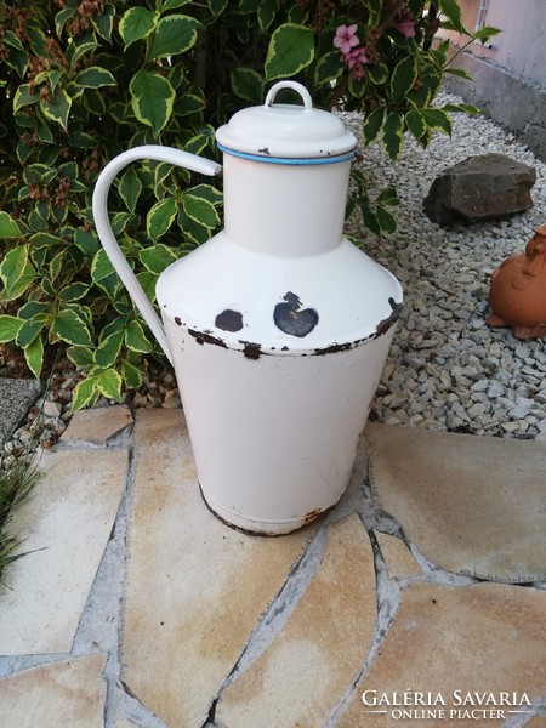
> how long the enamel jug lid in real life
11.8 centimetres.
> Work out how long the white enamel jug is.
41.2 centimetres.
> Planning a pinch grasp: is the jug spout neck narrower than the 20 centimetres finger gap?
Yes.
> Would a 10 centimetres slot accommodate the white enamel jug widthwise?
No.
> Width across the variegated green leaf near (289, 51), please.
4.7 centimetres.
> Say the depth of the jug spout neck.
76.1 centimetres.
